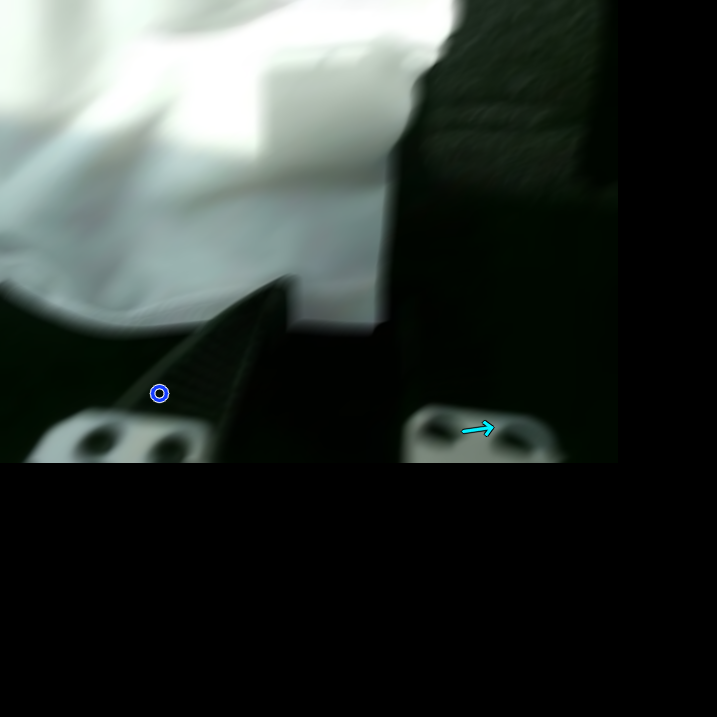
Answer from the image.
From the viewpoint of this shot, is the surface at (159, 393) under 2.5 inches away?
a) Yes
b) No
b
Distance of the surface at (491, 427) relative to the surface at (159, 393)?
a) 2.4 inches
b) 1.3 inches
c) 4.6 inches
a
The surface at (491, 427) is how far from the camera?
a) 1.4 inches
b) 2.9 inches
b
